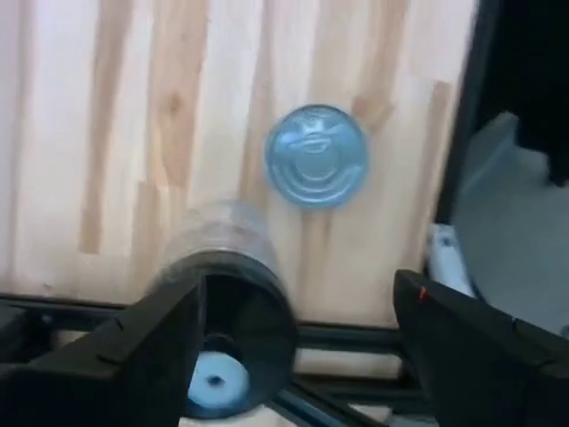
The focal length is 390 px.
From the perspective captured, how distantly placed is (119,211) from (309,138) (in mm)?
175

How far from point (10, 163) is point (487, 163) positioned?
4.339ft

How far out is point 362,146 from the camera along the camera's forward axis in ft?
1.04

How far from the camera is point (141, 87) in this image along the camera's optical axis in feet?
1.03

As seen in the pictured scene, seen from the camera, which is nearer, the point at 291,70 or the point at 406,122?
the point at 291,70

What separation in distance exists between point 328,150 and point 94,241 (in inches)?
8.51

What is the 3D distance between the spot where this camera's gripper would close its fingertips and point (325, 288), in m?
0.27

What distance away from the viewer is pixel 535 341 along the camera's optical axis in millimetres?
68

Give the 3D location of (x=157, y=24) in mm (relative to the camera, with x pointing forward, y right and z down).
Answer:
(307, -104, -154)

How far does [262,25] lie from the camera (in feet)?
1.05

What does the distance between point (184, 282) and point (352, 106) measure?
0.937 ft

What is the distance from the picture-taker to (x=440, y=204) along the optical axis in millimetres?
371

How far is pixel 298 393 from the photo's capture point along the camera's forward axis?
9.91 inches

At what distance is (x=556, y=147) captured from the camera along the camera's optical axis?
2.290 feet

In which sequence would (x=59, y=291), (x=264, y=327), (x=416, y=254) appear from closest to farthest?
(x=264, y=327), (x=59, y=291), (x=416, y=254)

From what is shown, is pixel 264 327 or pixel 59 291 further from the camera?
pixel 59 291

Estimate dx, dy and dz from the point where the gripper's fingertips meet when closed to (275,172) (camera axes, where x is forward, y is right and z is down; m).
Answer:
(0.200, -0.013, -0.053)

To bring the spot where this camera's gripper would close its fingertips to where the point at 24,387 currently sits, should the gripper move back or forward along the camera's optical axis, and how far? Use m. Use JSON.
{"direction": "back", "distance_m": 0.074}

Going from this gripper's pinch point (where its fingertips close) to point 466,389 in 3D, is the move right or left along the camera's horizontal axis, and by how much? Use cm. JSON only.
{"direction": "right", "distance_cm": 3.1}

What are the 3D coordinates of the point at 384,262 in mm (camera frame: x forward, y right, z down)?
(373, 96, 47)

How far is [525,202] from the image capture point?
1329 mm

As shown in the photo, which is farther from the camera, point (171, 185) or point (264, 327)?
point (171, 185)

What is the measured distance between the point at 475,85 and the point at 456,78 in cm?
2.0

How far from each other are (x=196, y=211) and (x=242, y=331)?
20.4 centimetres

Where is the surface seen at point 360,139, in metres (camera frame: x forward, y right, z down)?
(0.317, 0.062, -0.060)

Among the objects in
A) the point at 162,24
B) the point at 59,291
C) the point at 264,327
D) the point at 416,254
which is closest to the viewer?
the point at 264,327

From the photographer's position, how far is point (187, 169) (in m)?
0.33
